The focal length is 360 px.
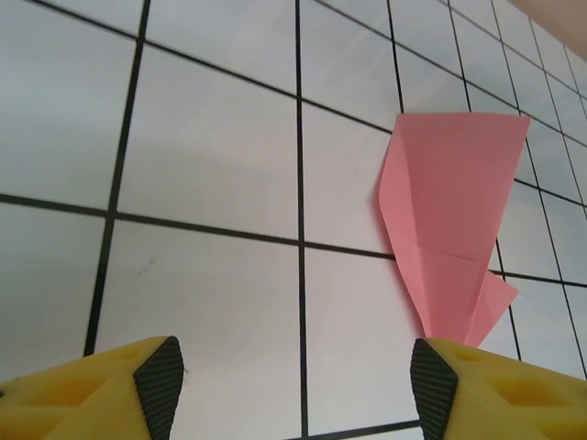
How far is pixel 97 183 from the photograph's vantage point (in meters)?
0.162

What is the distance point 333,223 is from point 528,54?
453mm

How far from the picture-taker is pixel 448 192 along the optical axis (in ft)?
0.873

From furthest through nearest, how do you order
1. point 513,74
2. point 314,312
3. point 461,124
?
point 513,74, point 461,124, point 314,312

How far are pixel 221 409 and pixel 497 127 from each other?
25.2 cm

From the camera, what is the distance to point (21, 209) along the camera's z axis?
14.4 cm

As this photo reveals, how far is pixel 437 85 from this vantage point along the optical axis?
0.337 meters

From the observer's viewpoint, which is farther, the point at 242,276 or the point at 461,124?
the point at 461,124

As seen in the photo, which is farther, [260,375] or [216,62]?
[216,62]

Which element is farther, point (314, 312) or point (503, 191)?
point (503, 191)

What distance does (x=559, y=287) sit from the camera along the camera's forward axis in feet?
1.138

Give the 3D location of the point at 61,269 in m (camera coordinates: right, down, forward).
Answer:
(-0.093, 0.019, 0.145)

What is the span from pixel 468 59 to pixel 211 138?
32.6cm

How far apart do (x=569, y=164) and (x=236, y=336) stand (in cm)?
48.0

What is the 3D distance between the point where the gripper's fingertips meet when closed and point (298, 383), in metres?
0.101

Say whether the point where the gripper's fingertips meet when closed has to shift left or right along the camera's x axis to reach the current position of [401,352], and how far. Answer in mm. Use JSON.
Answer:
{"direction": "right", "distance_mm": 66}

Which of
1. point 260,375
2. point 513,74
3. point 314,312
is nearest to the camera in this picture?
point 260,375

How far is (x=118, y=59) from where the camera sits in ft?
0.602

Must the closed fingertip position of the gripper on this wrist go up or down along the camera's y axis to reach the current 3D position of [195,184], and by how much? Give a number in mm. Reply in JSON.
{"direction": "up", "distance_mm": 53}

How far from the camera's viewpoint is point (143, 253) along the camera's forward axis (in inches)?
6.43

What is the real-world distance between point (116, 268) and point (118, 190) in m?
0.036

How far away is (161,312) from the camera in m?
0.160

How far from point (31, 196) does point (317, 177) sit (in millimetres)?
149

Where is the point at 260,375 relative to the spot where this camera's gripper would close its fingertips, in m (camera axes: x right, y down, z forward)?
(-0.017, 0.040, 0.081)

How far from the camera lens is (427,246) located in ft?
0.862

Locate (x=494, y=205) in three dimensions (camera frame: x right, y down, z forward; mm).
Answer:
(140, -11, 249)

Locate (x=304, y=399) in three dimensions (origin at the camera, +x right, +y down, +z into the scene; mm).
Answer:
(7, 89, 182)
